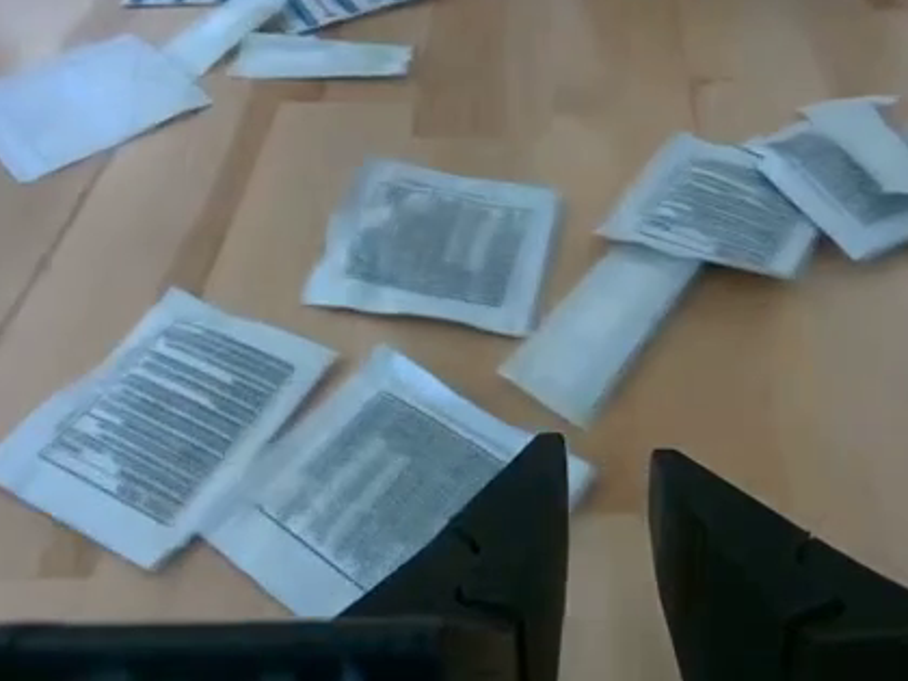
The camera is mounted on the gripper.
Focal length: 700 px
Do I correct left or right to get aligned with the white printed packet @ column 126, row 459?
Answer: left
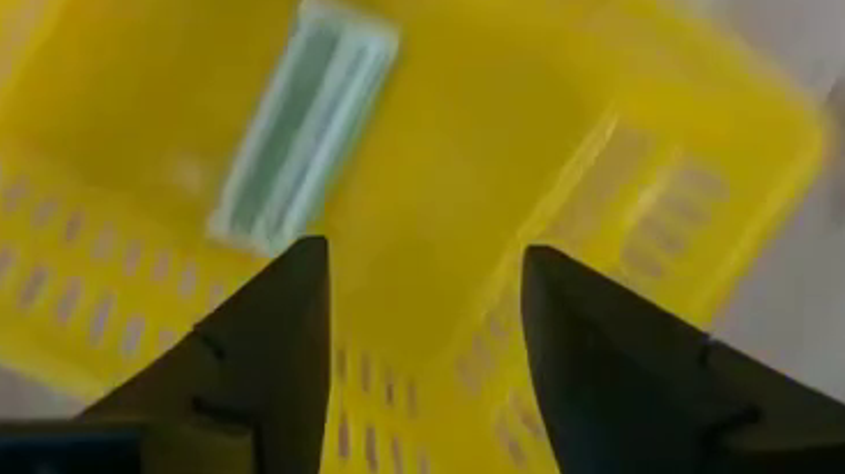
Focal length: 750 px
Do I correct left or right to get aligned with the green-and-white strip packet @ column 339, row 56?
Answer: left
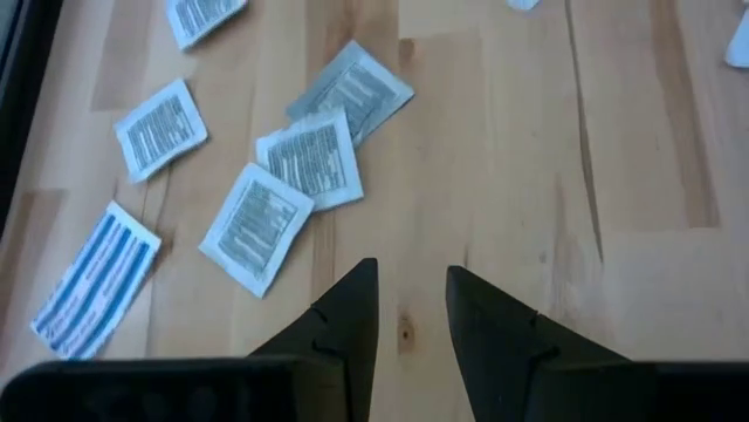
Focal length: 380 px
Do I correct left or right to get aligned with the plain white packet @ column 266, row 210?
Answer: left
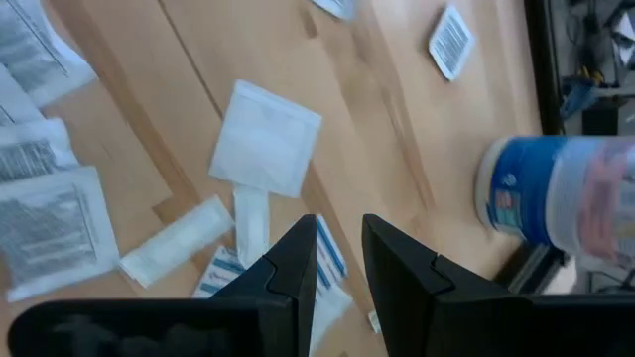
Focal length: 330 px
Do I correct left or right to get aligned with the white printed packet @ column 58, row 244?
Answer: left
